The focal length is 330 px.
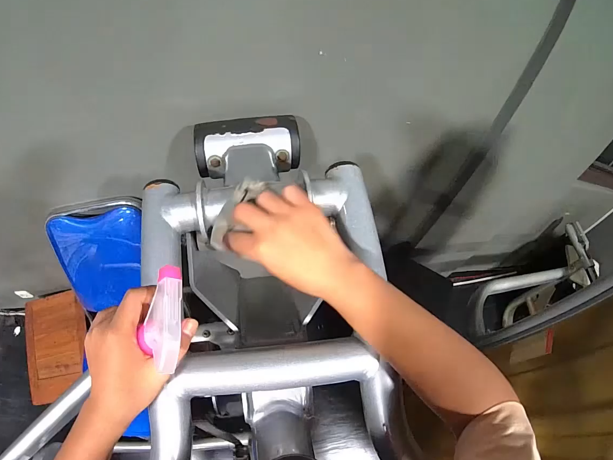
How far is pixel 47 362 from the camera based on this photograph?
2.955 feet

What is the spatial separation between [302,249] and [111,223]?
59.4 cm

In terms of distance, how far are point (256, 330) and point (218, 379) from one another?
1.563ft

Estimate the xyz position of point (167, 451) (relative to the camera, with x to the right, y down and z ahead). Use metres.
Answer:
(-0.144, 0.238, 0.274)

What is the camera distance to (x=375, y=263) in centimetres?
39.0

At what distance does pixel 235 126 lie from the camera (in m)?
0.53

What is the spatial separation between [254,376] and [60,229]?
2.262ft

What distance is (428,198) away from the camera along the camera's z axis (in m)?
0.94

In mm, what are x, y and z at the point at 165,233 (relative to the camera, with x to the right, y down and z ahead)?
(-169, 1, 373)

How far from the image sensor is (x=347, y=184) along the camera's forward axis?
418 millimetres

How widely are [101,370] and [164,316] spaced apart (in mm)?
88

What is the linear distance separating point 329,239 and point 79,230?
679 millimetres

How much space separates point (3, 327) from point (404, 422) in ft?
6.44

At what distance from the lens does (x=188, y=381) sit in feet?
1.00

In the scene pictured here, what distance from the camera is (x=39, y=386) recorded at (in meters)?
0.86

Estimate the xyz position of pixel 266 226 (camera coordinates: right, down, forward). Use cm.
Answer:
(-4.0, -0.4, 33.0)

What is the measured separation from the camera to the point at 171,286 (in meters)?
0.25

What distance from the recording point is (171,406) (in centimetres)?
29.2
